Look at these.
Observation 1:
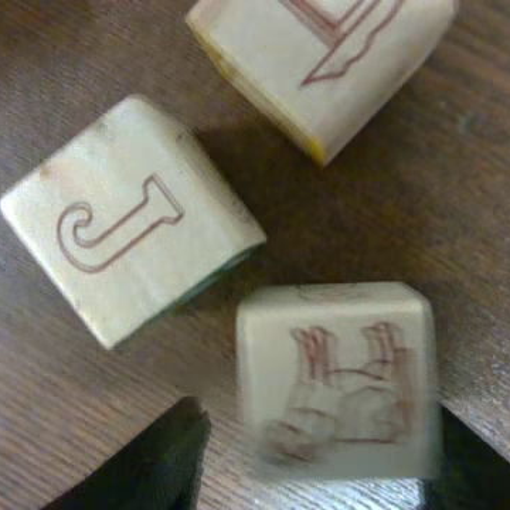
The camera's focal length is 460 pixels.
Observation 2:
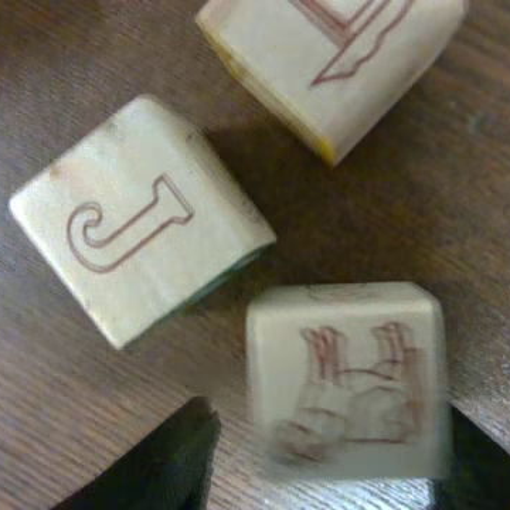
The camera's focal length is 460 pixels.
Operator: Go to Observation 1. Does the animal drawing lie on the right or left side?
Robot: right
